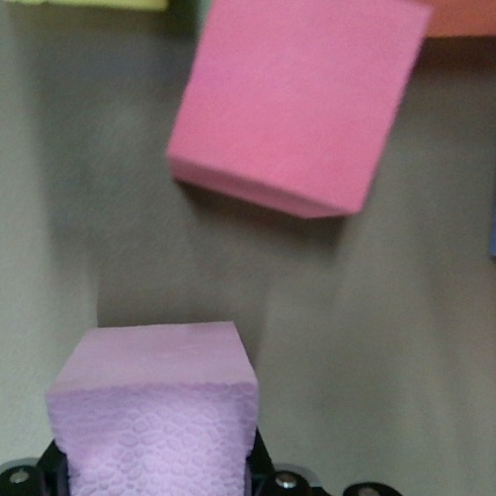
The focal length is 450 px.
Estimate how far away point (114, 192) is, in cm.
18.6
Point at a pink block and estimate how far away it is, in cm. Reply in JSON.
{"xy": [293, 93], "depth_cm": 12.4}
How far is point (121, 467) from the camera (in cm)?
12.7
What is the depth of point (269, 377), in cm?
19.8
